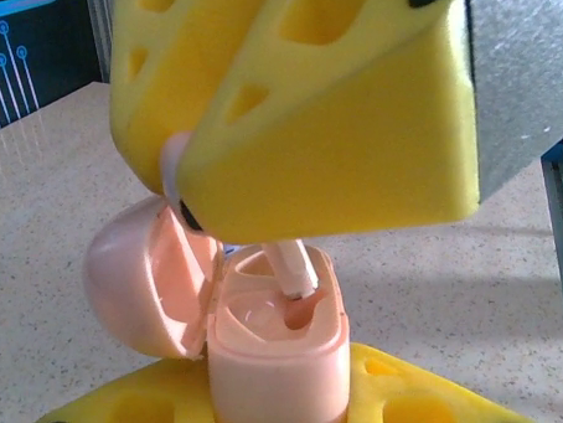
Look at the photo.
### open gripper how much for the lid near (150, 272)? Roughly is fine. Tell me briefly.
Somewhere near 18 mm.

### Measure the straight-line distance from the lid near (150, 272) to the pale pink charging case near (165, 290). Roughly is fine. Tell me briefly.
4 mm

